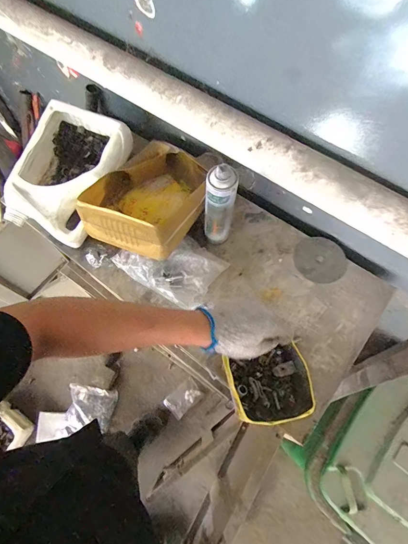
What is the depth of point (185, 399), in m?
1.254
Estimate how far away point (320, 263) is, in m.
0.654
